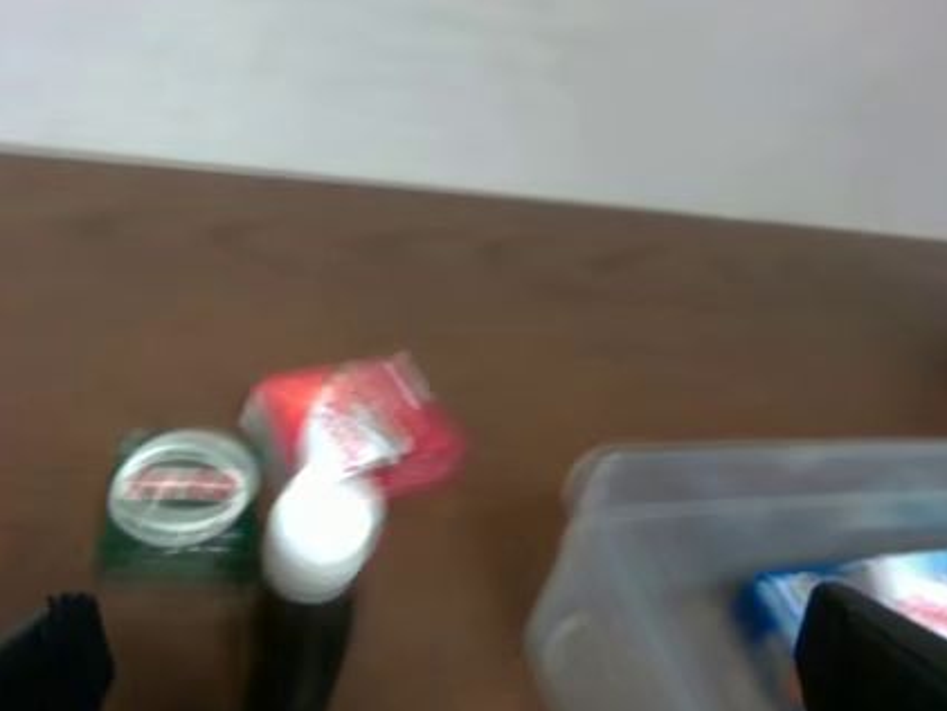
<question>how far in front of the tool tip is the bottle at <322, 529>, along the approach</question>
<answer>0.094 m</answer>
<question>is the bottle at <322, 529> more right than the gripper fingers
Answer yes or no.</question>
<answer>no</answer>
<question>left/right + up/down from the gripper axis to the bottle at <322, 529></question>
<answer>left by 0.031 m, down by 0.060 m</answer>
